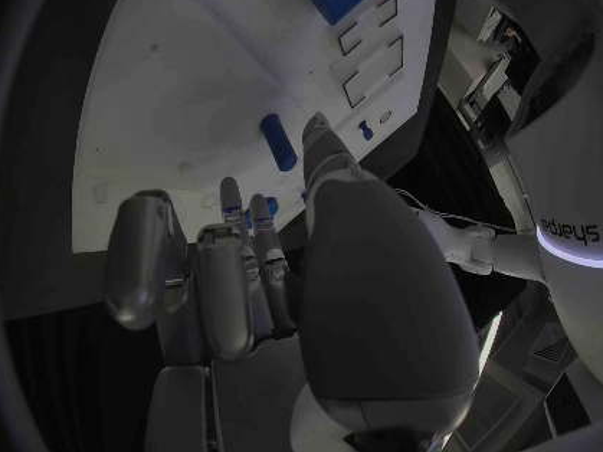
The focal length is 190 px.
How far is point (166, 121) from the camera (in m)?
0.092
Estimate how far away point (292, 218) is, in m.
0.417
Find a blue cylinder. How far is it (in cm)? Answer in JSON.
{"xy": [272, 130], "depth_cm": 14.4}
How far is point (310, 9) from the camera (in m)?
0.098
